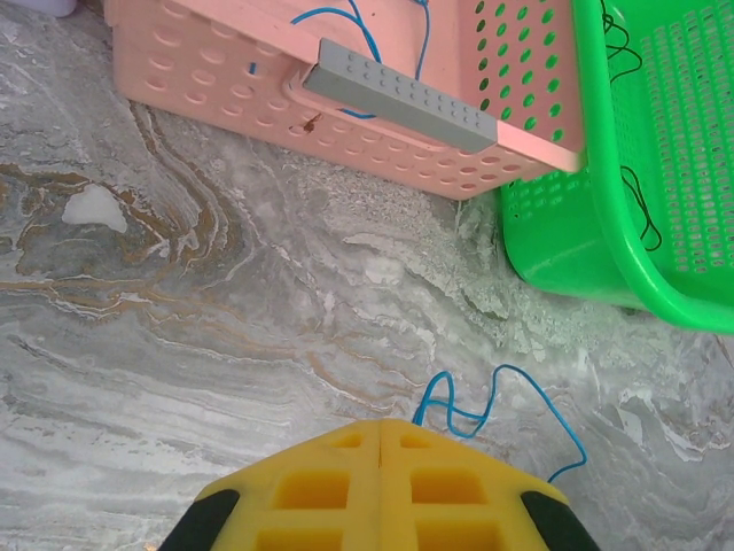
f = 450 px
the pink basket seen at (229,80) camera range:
16.5 cm
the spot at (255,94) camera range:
17.2 cm
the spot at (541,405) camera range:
28.2 cm
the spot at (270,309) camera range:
20.2 cm
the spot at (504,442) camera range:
26.0 cm
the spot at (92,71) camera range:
18.2 cm
